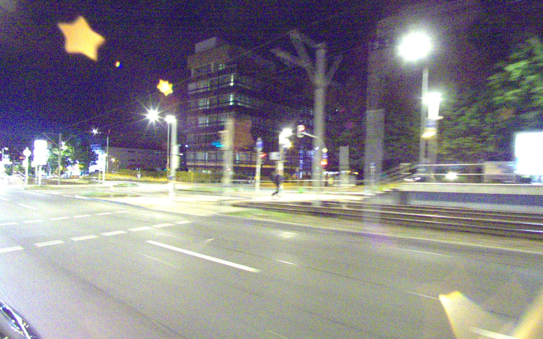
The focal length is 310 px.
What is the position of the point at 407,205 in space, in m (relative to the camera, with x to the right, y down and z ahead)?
(6.61, 1.69, 15.24)

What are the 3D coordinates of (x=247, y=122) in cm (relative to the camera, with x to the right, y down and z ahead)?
(-501, -964, 6559)

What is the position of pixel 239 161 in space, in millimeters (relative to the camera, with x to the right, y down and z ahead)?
(-6350, -1466, 61993)

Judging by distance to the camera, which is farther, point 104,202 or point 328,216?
point 104,202

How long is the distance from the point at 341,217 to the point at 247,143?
54345 millimetres

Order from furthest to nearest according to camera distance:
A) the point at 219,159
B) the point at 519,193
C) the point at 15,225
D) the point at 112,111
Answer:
1. the point at 219,159
2. the point at 112,111
3. the point at 519,193
4. the point at 15,225

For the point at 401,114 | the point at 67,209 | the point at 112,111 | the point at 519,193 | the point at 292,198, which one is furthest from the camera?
the point at 401,114

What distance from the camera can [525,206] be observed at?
12248 mm

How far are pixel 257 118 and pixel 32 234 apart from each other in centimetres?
6069

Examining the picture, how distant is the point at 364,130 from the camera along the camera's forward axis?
130ft

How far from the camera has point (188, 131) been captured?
69921mm

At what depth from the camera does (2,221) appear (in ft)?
31.9

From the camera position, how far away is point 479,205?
13263mm

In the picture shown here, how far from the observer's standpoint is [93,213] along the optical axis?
37.1 feet

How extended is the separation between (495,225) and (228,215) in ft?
25.0

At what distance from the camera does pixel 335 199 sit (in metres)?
17.4

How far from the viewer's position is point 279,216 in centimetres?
1030

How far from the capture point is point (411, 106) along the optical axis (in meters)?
36.0

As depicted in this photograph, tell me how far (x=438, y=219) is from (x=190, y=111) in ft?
220

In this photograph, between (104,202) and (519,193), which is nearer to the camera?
(519,193)

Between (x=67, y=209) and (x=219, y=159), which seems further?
(x=219, y=159)

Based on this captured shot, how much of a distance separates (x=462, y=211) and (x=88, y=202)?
1701cm

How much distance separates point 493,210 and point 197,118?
62796 mm
